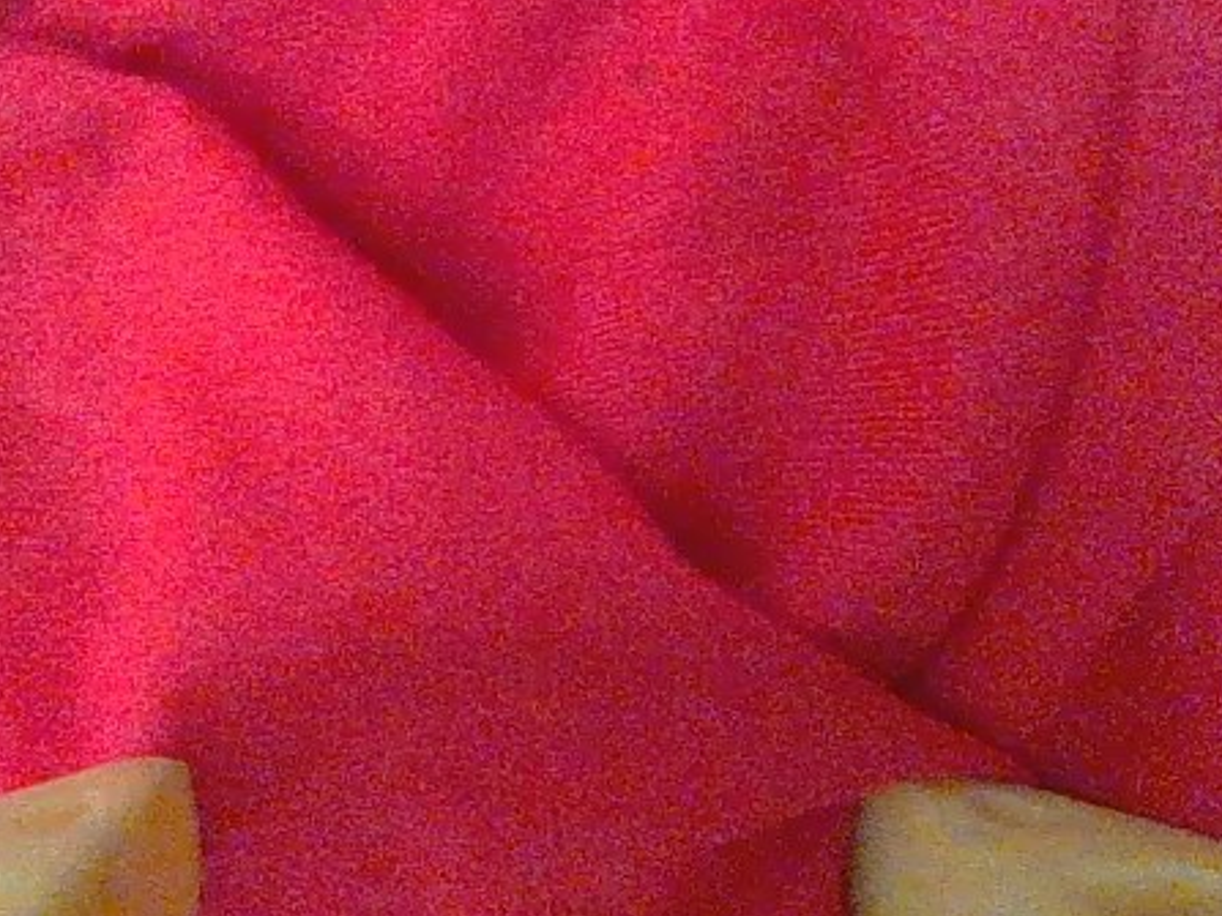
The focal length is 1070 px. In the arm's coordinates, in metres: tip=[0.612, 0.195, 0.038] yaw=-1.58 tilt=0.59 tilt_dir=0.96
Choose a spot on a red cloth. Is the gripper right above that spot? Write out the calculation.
Red cloth: at (572, 318)
Going straight down, the gripper lands at: (529, 805)
Error right in the picture ≈ 0.005 m
Error up in the picture ≈ 0.043 m
Picture right, in the arm's axes = (cos(yaw), sin(yaw)) = (cos(-1.58), sin(-1.58)) = (-0.009, -1.000)
Picture up, in the arm's axes = (-sin(yaw), cos(yaw)) = (1.000, -0.009)
Move = error right × picture right + error up × picture up = 0.005 × (-0.009, -1.000) + 0.043 × (1.000, -0.009) = (0.043, -0.005) m
New position = tip + move = (0.612, 0.195) + (0.043, -0.005) = (0.655, 0.190) m
Length of the move = √(0.043² + (-0.005)²) = 0.043 m
Lined up (within 0.02 m)? 0.043 ≥ 0.02, so no
